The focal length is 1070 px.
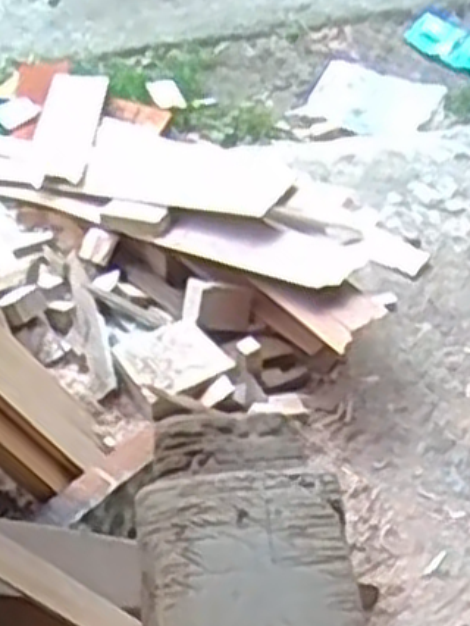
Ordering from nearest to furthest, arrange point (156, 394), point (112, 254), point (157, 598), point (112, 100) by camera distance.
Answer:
point (157, 598), point (156, 394), point (112, 254), point (112, 100)

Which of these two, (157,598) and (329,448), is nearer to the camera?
(157,598)

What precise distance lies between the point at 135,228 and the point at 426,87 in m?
0.793

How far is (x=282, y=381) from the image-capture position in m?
1.632

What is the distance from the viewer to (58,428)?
142.2cm

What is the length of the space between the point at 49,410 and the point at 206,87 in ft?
3.377

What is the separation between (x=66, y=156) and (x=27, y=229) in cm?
14.3

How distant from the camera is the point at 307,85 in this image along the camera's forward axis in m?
2.243

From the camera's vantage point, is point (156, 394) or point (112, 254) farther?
point (112, 254)

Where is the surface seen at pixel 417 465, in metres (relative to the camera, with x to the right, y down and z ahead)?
(0.265, 0.220, 1.551)

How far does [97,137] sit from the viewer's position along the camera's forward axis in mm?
1968

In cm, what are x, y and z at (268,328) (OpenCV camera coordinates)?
(5.0, 2.5, 165.5)

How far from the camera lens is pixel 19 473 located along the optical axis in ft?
4.219

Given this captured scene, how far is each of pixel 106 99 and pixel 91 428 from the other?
861 mm

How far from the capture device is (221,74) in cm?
229.8

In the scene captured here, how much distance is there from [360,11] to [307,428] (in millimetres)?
1177

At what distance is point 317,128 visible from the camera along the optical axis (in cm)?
213.0

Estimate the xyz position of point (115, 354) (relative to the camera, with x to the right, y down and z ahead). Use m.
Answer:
(-0.179, 0.063, 1.610)

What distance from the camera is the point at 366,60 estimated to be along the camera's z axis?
2.298 m

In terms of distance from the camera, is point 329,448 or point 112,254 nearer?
point 329,448

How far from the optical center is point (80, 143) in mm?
1936

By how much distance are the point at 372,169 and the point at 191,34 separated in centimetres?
61.4

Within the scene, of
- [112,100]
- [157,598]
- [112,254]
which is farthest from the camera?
[112,100]
